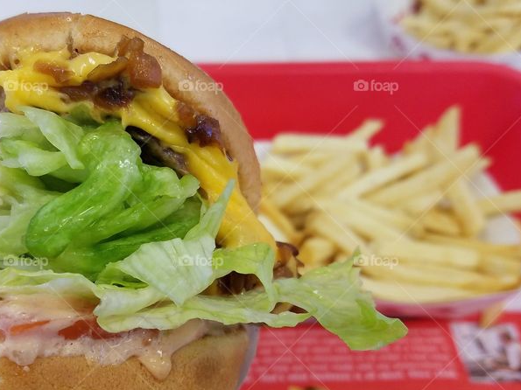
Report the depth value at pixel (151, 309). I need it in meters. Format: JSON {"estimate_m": 0.16}
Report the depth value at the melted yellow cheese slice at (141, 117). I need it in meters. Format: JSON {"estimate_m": 0.17}
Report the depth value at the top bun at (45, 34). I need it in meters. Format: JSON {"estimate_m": 0.17}
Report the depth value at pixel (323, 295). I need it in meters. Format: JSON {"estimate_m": 0.17}
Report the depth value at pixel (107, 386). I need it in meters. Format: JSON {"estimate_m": 0.16}
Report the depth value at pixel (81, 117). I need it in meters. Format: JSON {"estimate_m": 0.17}
